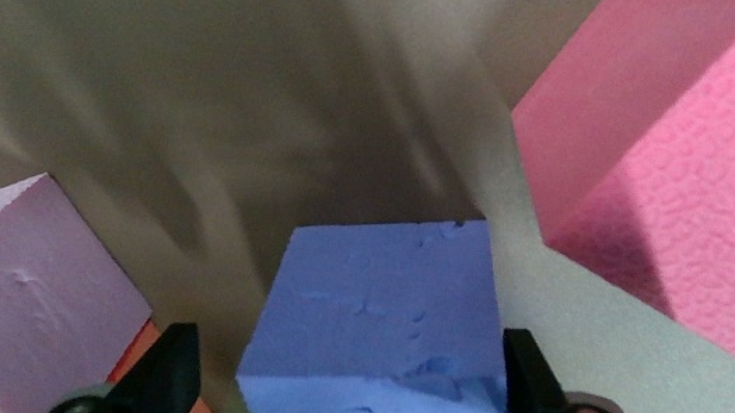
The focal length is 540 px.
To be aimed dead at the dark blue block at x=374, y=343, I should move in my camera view up.
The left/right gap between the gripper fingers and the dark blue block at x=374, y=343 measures 8 mm to the right.
